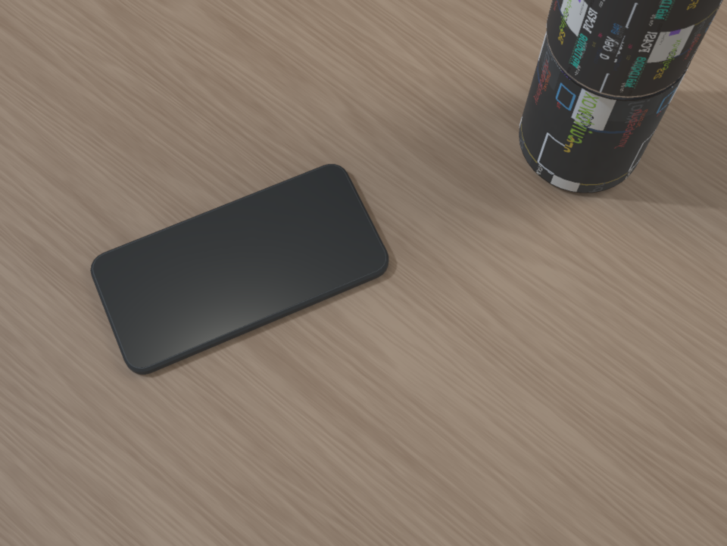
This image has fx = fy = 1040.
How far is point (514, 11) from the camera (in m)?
0.664
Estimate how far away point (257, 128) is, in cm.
63.0
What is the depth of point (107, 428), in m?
0.559
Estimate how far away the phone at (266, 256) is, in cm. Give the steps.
Real size: about 15.7 cm
Edge pixels: (108, 320), (368, 215)
Apparent size = sqrt((368 - 108)^2 + (320 - 215)^2) = 280 px
Depth = focal length * real size / apparent size = 1040 * 15.7 / 280 = 58.3 cm
